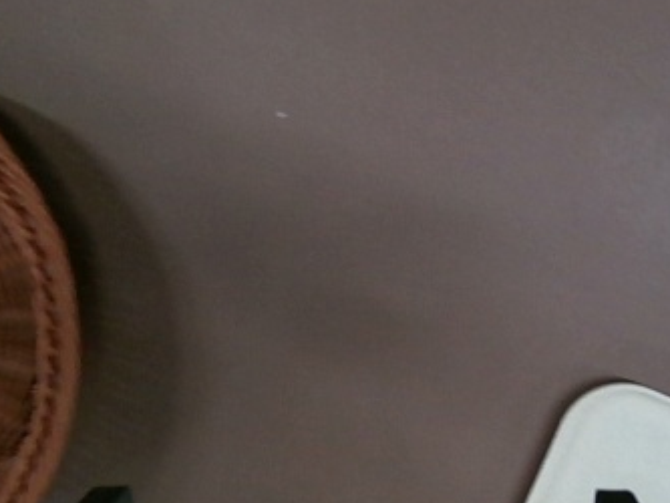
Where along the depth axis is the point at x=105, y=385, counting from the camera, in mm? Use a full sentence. The point at x=105, y=385 lies at roughly 445 mm from the camera.
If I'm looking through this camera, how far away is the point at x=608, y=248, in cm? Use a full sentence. The point at x=608, y=248 has a depth from the camera of 38.0 cm.
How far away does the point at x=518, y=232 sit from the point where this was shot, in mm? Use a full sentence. The point at x=518, y=232 has a depth from the camera of 389 mm.
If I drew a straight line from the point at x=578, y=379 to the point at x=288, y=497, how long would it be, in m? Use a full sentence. The straight-line distance between the point at x=578, y=379 and the point at x=288, y=497 is 0.169 m.
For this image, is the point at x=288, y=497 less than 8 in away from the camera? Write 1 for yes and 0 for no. 0
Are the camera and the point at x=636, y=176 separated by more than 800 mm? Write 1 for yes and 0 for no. 0
